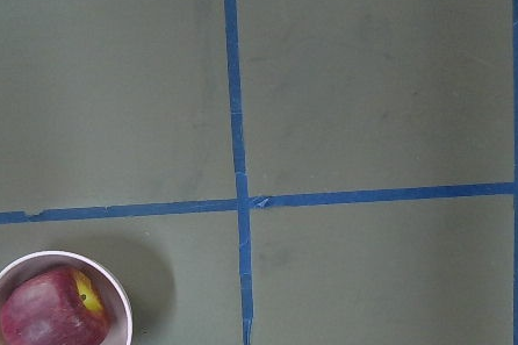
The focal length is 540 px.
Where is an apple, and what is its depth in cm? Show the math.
Position in the image: (55, 318)
Opposite edges: (6, 342), (99, 295)
Span in pixels = sqrt((99 - 6)**2 + (342 - 295)**2) = 104 px
True span ~ 7.7 cm
Distance from the camera = focal length * true span / span in pixels = 540 * 7.7 / 104 = 40.0 cm
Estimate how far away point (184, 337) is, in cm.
47.8
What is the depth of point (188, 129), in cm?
45.6
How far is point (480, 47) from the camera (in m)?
0.443
